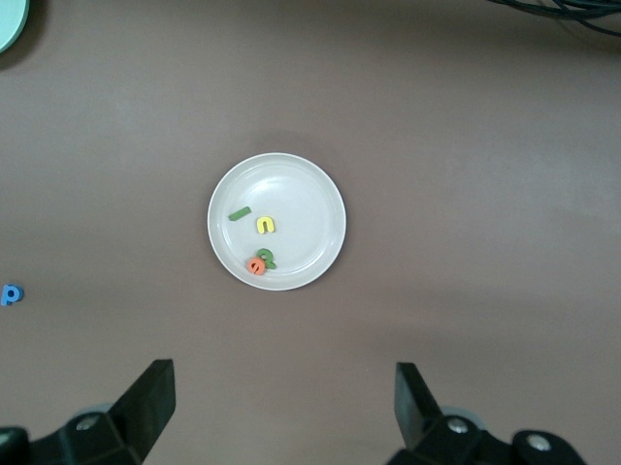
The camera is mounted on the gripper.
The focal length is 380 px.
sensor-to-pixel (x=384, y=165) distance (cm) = 55.4
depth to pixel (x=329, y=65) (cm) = 53.8
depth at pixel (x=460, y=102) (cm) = 54.4
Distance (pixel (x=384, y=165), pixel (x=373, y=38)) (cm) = 18.1
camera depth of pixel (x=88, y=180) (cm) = 55.6
